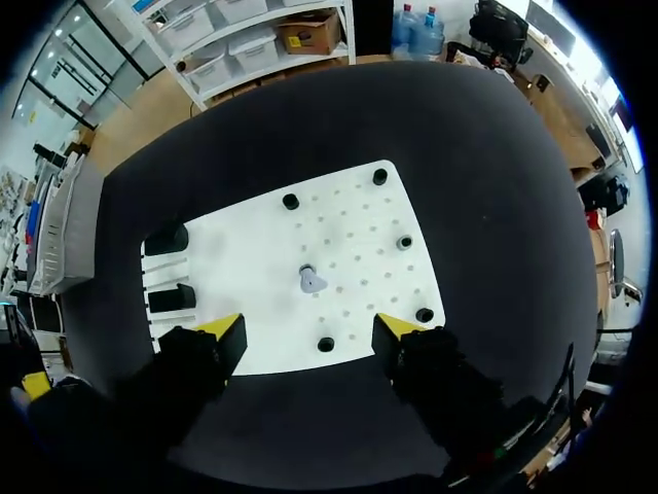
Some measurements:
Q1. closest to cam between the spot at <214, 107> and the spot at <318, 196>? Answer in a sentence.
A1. The spot at <318, 196> sits closer.

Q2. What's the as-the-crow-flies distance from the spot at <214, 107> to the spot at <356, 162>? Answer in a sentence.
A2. It's about 22.6 centimeters.

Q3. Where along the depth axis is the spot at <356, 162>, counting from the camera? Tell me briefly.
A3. 19.4 centimeters or so.

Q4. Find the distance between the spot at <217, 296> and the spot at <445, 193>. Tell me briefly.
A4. approx 23.1 centimeters

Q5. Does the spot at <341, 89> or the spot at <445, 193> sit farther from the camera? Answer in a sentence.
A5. The spot at <341, 89> is deeper.

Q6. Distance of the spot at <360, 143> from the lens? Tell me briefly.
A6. Depth: 19.8 centimeters.

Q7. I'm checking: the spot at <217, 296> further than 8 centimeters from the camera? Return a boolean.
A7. True

